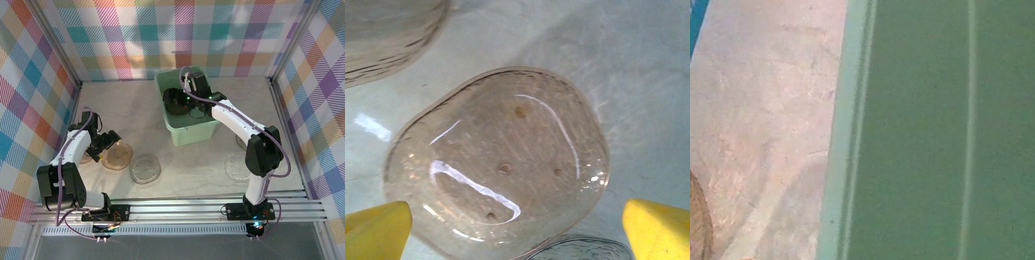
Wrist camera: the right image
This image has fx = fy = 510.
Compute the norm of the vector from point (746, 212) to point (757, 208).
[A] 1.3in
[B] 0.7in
B
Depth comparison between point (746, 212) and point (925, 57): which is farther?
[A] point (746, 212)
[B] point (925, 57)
A
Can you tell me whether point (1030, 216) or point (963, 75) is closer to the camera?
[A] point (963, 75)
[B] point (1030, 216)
A
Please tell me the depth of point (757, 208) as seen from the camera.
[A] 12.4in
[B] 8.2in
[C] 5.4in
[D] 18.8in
D
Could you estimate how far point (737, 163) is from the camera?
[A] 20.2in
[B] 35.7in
A
